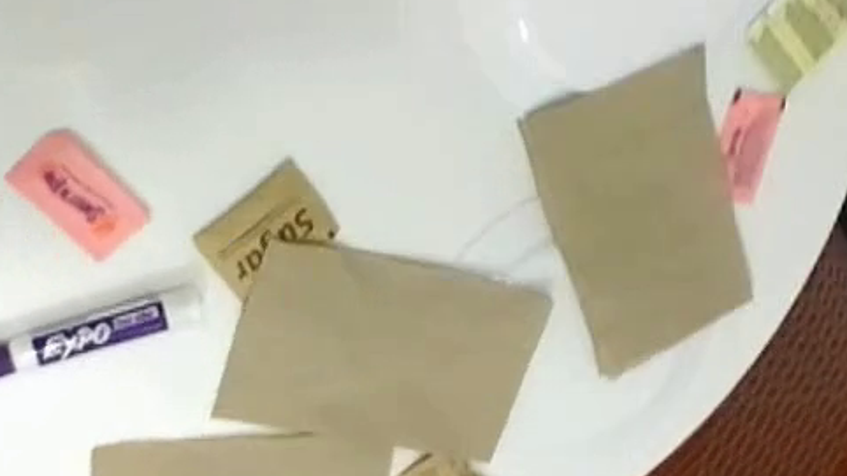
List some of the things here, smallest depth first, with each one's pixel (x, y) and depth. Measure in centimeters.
- pink sweetener packet: [60, 176]; 59.9 cm
- brown sugar packet: [285, 206]; 64.2 cm
- brown paper napkin: [629, 176]; 69.4 cm
- brown paper napkin: [378, 350]; 69.9 cm
- pink sweetener packet: [749, 129]; 70.6 cm

